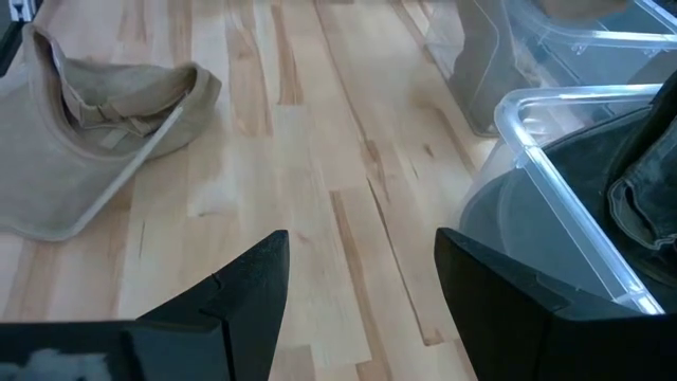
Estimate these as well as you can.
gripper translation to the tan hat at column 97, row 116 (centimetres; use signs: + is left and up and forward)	+24, +1, +23
